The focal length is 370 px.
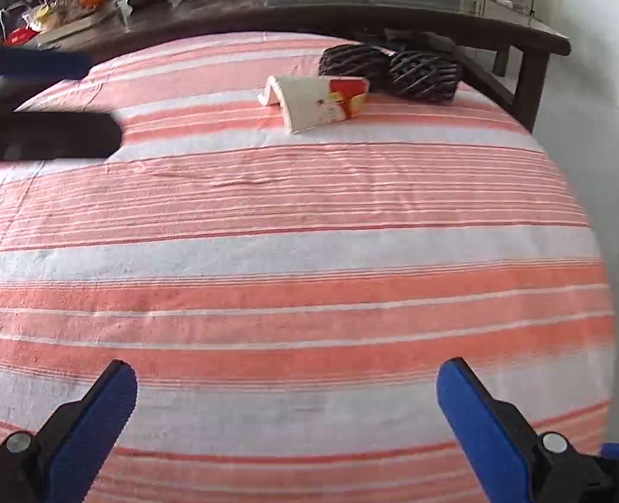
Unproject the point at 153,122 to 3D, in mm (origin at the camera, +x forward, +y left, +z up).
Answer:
(277, 132, 112)

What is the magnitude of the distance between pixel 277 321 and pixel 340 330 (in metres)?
0.027

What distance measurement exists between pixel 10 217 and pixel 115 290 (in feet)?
0.457

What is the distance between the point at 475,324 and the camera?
148 mm

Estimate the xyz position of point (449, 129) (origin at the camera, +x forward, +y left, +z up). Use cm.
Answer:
(26.0, -11.0, 9.6)

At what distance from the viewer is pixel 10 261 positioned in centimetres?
17.4

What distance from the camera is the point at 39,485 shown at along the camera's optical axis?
0.048 metres

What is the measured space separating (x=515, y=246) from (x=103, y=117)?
0.656 feet

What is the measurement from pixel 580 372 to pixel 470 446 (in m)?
0.093

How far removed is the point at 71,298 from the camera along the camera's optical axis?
15.6 cm

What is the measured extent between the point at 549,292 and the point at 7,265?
314mm

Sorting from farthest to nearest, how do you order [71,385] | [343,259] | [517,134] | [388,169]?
[517,134], [388,169], [343,259], [71,385]

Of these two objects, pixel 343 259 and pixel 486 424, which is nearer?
pixel 486 424

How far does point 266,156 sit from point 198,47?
310 millimetres

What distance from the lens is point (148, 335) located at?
14.5 centimetres

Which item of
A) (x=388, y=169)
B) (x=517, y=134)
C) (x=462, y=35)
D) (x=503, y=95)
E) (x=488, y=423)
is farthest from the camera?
(x=503, y=95)

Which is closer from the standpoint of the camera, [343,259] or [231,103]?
[343,259]

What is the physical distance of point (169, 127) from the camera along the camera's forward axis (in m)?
0.267

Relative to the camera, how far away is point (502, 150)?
0.242 m

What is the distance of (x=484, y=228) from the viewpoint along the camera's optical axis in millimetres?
187

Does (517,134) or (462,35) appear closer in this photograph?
(517,134)

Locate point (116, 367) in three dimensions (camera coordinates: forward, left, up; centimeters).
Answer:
(9.5, 5.8, -3.5)

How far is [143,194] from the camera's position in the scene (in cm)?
21.0
